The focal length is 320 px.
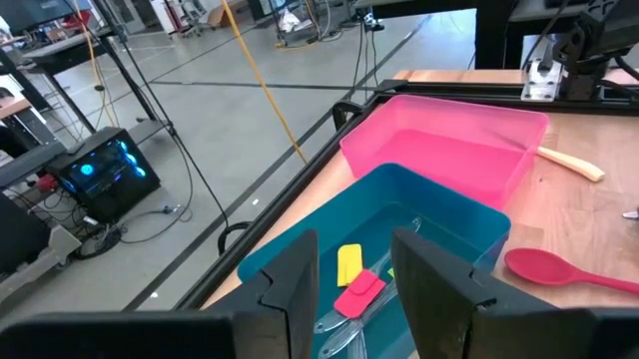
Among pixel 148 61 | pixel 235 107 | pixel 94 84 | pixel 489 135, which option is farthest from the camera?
pixel 148 61

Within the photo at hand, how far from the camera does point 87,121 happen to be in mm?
2684

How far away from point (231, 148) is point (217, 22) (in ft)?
16.116

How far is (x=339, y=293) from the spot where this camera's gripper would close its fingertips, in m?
0.297

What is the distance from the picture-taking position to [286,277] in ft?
0.233

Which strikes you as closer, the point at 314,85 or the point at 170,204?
the point at 170,204

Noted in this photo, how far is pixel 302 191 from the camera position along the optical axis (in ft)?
1.819

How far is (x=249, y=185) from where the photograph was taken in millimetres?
2120

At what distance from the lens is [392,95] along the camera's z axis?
0.731m

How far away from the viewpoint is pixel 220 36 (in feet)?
19.575

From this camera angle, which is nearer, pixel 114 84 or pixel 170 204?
pixel 170 204

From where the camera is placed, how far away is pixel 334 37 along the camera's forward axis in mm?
4435

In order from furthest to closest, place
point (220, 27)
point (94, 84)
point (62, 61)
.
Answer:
point (220, 27) → point (94, 84) → point (62, 61)

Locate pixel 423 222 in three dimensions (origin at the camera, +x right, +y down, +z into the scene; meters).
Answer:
(0.136, 0.053, 0.431)

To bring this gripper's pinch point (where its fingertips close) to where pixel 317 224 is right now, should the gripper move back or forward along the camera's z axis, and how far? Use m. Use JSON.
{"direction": "forward", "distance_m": 0.314}

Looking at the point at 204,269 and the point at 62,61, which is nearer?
the point at 204,269

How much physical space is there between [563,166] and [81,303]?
2084 mm

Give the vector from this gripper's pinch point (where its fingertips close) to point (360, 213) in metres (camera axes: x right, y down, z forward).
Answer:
(0.045, 0.025, 0.350)

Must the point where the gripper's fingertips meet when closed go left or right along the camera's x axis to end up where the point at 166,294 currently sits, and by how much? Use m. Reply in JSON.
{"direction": "left", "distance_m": 0.764}

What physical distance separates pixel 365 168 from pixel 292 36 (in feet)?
16.182

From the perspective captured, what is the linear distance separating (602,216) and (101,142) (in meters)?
2.489

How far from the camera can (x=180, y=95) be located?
3.986m

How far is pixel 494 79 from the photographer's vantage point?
27.32 inches

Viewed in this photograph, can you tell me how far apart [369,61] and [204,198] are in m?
2.304

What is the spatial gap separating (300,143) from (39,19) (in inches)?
76.30

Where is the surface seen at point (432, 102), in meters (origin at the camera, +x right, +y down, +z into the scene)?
(0.194, -0.142, 0.567)

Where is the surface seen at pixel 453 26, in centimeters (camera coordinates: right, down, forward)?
(149.3, -177.9, 364.2)
